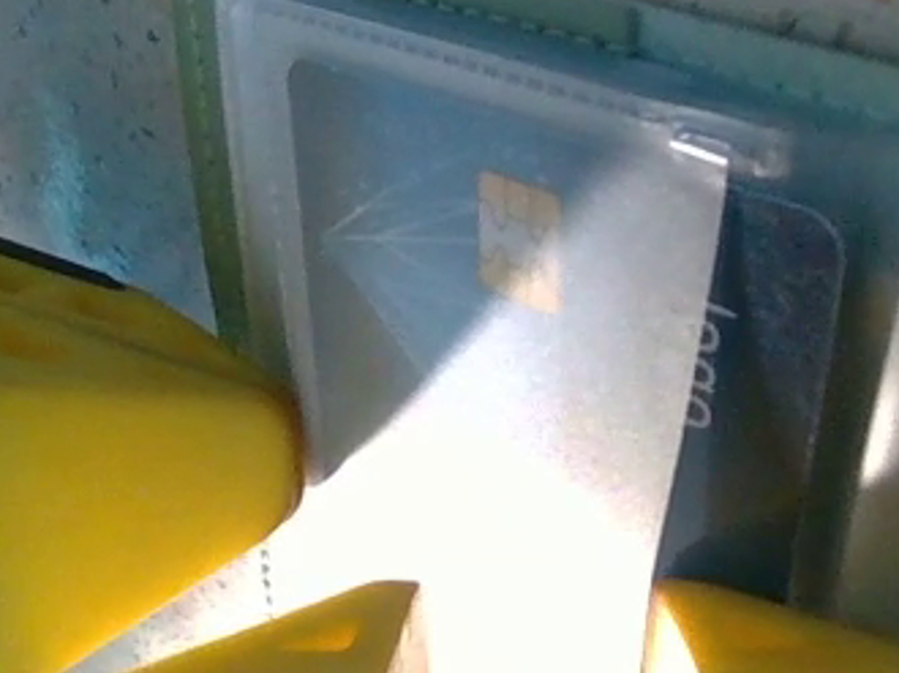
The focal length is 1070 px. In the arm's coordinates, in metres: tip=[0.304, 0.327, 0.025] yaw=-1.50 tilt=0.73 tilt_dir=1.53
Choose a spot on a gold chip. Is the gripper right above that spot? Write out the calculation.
Gold chip: pixel (494, 279)
Going straight down, the gripper lands at: (582, 599)
Gap right in the picture ≈ -0.009 m
Gap up in the picture ≈ 0.031 m
Picture right, in the arm's axes = (cos(yaw), sin(yaw)) = (cos(-1.50), sin(-1.50)) = (0.071, -0.997)
Picture up, in the arm's axes = (-sin(yaw), cos(yaw)) = (0.997, 0.071)
Move = gap right × picture right + gap up × picture up = -0.009 × (0.071, -0.997) + 0.031 × (0.997, 0.071) = (0.030, 0.011) m
Target = tip + move = (0.304, 0.327) + (0.030, 0.011) = (0.334, 0.338) m
Length of the move = √(0.030² + 0.011²) = 0.032 m
Lined up (within 0.02 m)? 0.032 ≥ 0.02, so no
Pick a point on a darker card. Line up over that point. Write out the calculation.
Darker card: pixel (772, 363)
Going straight down, the gripper lands at: (582, 599)
Gap right in the picture ≈ 0.017 m
Gap up in the picture ≈ 0.031 m
Picture right, in the arm's axes = (cos(yaw), sin(yaw)) = (cos(-1.50), sin(-1.50)) = (0.071, -0.997)
Picture up, in the arm's axes = (-sin(yaw), cos(yaw)) = (0.997, 0.071)
Move = gap right × picture right + gap up × picture up = 0.017 × (0.071, -0.997) + 0.031 × (0.997, 0.071) = (0.032, -0.015) m
Target = tip + move = (0.304, 0.327) + (0.032, -0.015) = (0.336, 0.312) m
Length of the move = √(0.032² + (-0.015)²) = 0.035 m
Lined up before moving (within 0.02 m)? 0.035 ≥ 0.02, so no
